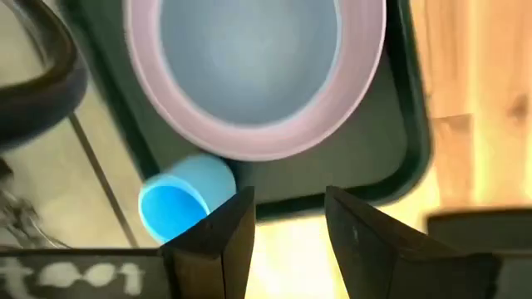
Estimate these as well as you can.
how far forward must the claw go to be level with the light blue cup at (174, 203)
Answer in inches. 6.6
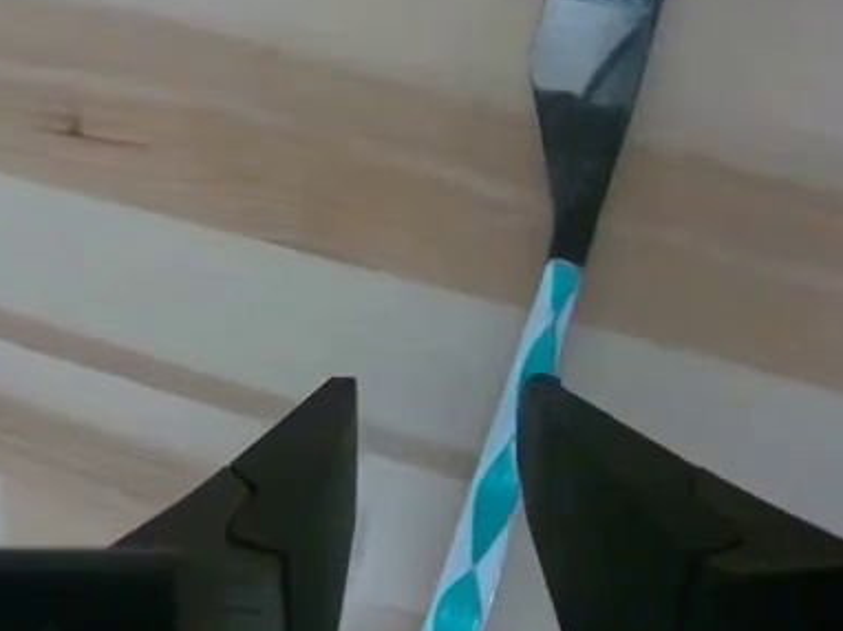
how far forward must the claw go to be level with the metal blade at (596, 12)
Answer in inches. 1.4
